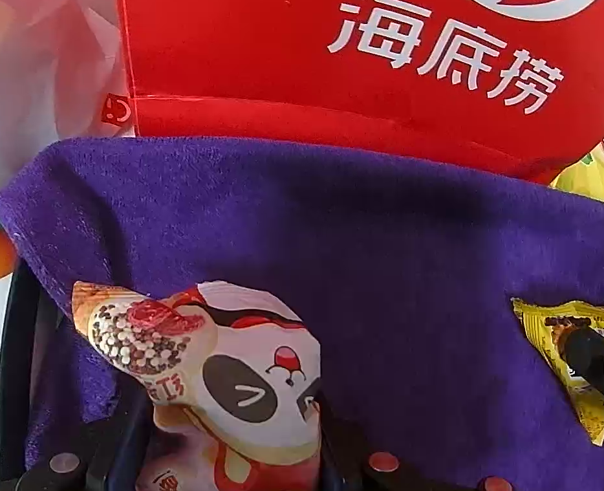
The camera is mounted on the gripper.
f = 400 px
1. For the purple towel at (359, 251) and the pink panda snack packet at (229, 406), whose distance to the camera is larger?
the purple towel
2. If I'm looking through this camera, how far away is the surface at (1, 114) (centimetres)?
10.6 cm
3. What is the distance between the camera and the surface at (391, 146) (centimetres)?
16.2 cm
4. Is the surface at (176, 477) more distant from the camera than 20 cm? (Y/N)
N
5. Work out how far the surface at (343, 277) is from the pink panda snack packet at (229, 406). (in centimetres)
9.7 cm
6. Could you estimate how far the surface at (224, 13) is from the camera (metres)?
0.104 m
